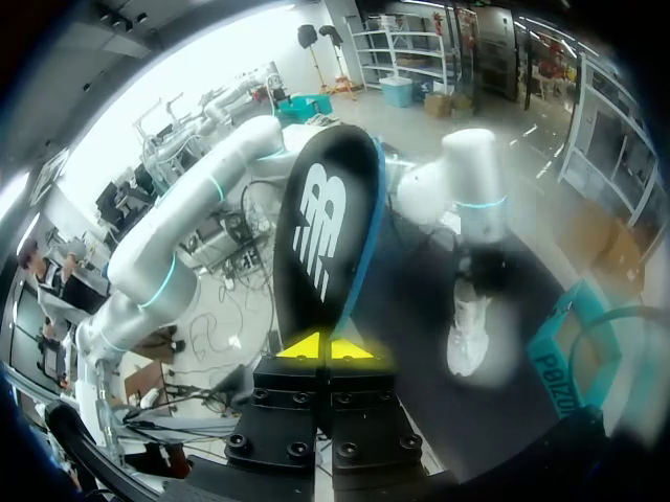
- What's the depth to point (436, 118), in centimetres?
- The depth is 263.0 cm.
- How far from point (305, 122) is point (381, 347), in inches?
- My estimate is 63.3 in.
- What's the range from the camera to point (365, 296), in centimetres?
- That's 69.5 cm.
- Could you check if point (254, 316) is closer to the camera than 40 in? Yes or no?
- No.
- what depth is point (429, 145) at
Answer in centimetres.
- 228.1 cm from the camera.
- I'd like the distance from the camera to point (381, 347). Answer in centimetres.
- I'd estimate 59.0 cm.
